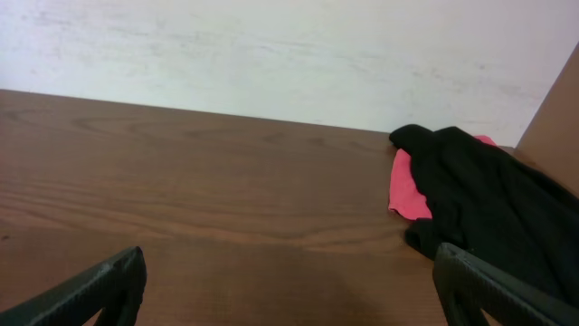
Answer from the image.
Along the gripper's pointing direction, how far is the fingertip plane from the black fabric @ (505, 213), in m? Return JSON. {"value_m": 0.266}
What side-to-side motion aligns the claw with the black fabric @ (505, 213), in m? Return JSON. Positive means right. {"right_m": 0.300}
